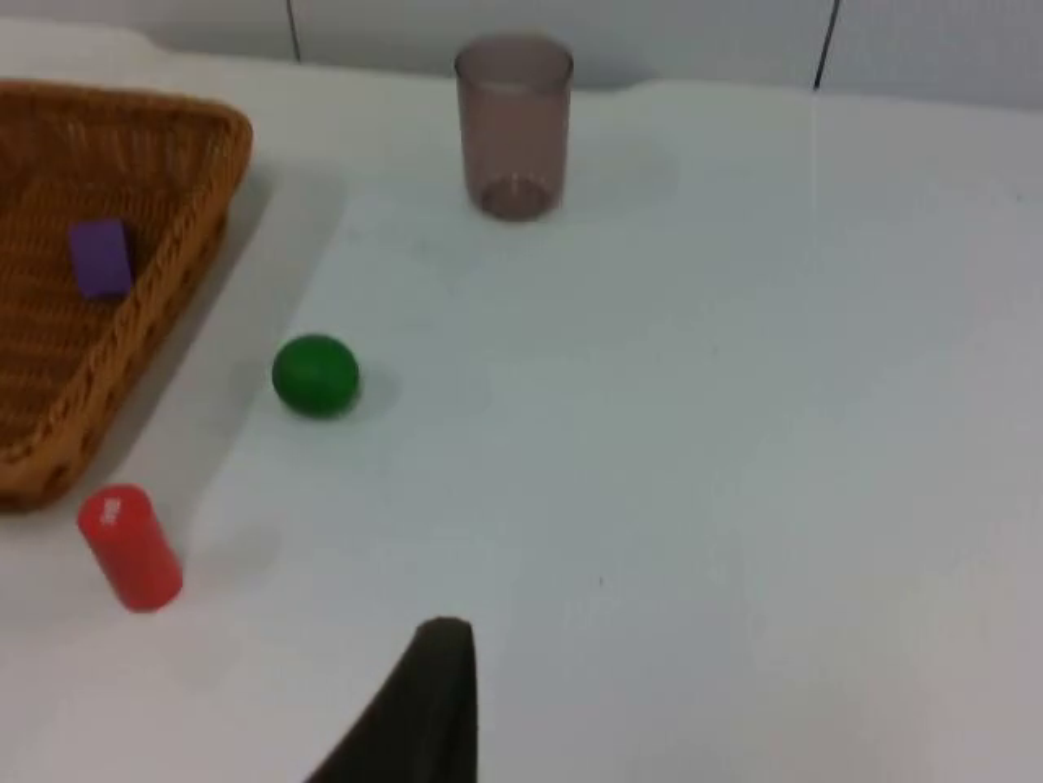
Between the translucent pinkish cup and the block located at column 103, row 269, the tinier object in reality is the block.
In this photo, the way the translucent pinkish cup must go, left or right, to reach the basket located at column 142, row 159 is left.
Horizontal move in the image needed to bring the translucent pinkish cup to the block located at column 103, row 269: left.
